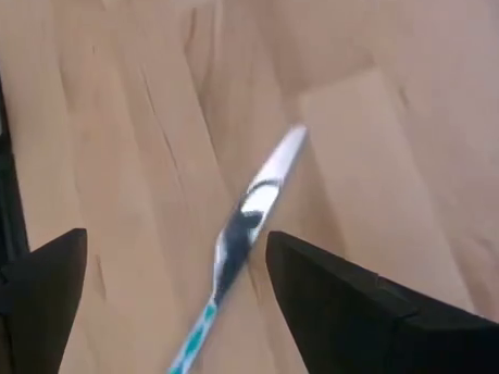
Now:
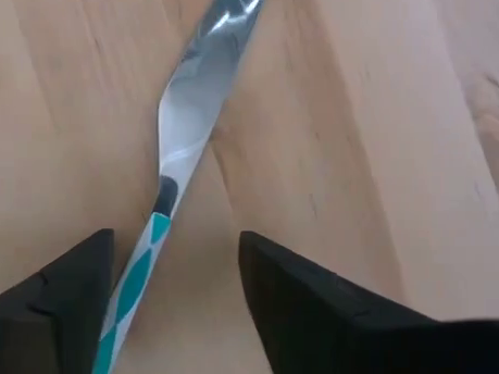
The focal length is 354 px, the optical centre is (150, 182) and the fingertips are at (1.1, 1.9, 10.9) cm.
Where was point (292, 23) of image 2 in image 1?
[305, 195]
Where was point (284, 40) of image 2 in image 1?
[297, 207]
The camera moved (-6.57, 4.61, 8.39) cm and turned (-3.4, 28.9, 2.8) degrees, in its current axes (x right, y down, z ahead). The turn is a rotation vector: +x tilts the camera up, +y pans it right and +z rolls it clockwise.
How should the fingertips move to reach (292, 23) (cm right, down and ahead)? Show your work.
Match in image 1: (305, 195)
Lens distortion: small
Corrected for the turn = (305, 195) rotated by (3.4, -28.9, -2.8) degrees = (117, 171)
Disparity in x = 117 - 292 = -175 px
Pixels from centre = 117 - 150 = -33 px
Depth = (focal length * move right - pixels from centre * move ahead) / disparity = (354 * (-6.57) - (-33) * 8.39) / (-175) = (-2325.78 - (-276.87)) / (-175) = -2048.91 / (-175) = 11.7 cm
Right of the camera = (x - centre x) * depth / focal length = (292 - 150) * 11.7 / 354 = 4.7 cm
Down from the camera = (y - centre y) * depth / focal length = (23 - 182) * 11.7 / 354 = -5.3 cm
Offset = (right, down, depth) - fingertips = (4.7, -5.3, 11.7) - (1.1, 1.9, 10.9) = (3.6, -7.2, 0.8) cm
Between the fingers? no
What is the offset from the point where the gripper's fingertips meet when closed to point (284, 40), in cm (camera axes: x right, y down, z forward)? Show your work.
Match in image 1: (297, 207)
Lens distortion: small
Corrected for the turn = (297, 207) rotated by (3.4, -28.9, -2.8) degrees = (111, 182)
Disparity in x = 111 - 284 = -173 px
Pixels from centre = 111 - 150 = -39 px
Depth = (focal length * move right - pixels from centre * move ahead) / disparity = (354 * (-6.57) - (-39) * 8.39) / (-173) = (-2325.78 - (-327.21)) / (-173) = -1998.57 / (-173) = 11.6 cm
Right of the camera = (x - centre x) * depth / focal length = (284 - 150) * 11.6 / 354 = 4.4 cm
Down from the camera = (y - centre y) * depth / focal length = (40 - 182) * 11.6 / 354 = -4.7 cm
Offset = (right, down, depth) - fingertips = (4.4, -4.7, 11.6) - (1.1, 1.9, 10.9) = (3.3, -6.6, 0.7) cm
Between the fingers? no
